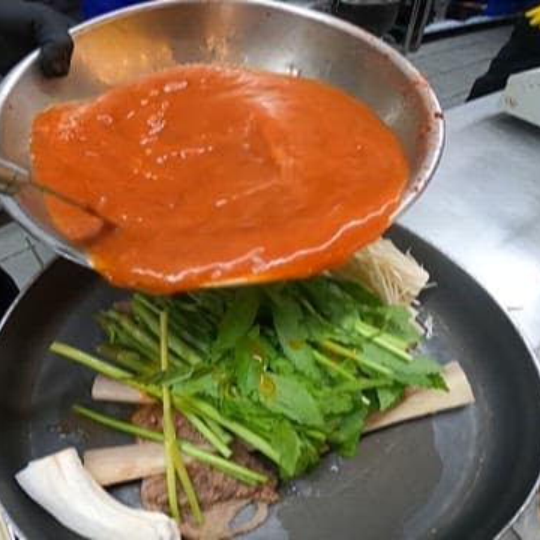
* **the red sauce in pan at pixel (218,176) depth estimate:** 43.0 cm
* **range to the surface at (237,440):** 41.4 cm
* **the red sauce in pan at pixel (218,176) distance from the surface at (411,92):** 13.1 cm
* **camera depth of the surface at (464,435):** 41.2 cm
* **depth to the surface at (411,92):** 45.7 cm
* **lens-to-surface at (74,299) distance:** 47.1 cm
